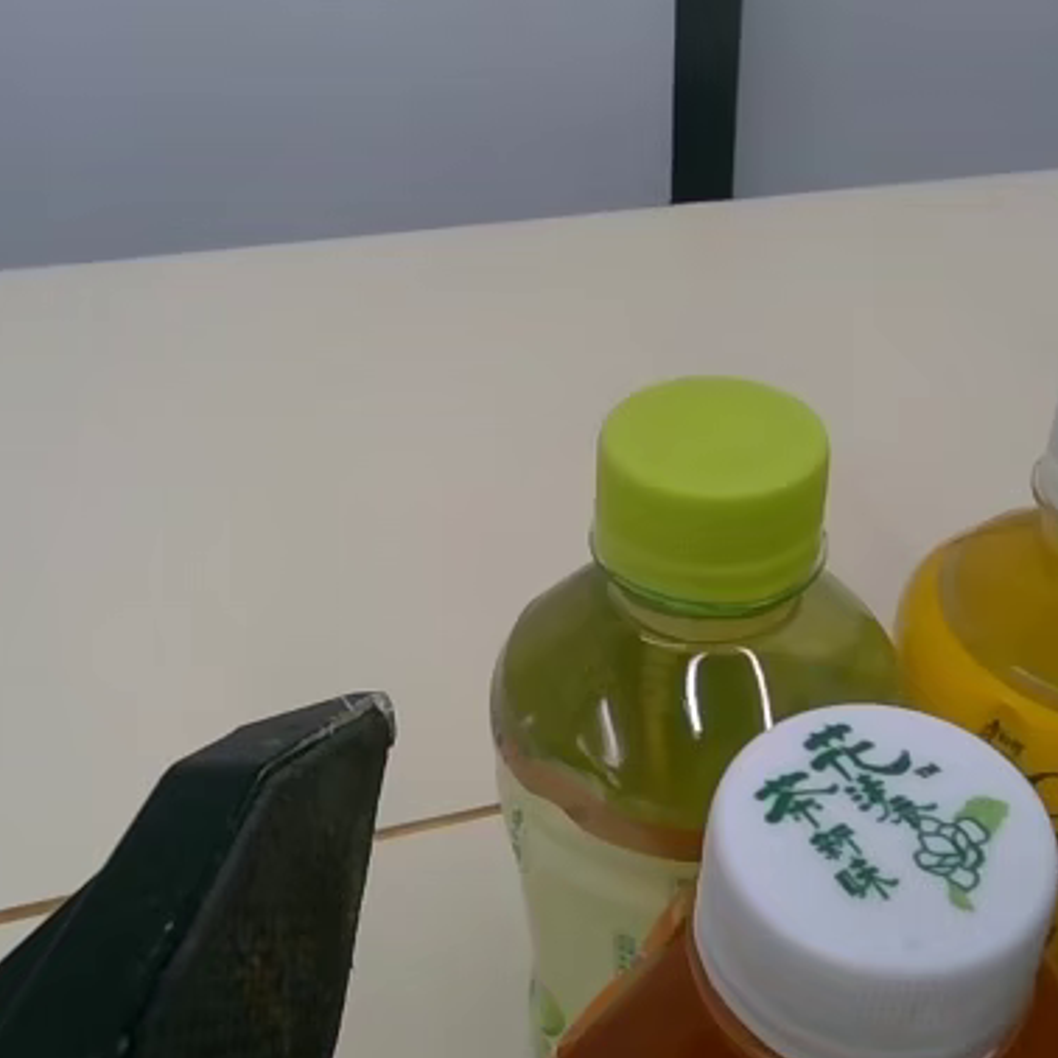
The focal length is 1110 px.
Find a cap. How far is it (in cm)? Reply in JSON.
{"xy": [883, 857], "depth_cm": 8.4}
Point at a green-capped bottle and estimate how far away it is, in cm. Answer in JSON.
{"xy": [709, 628], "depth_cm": 13.7}
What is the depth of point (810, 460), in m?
0.132
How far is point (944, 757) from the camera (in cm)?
9.2
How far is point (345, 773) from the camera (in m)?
0.089
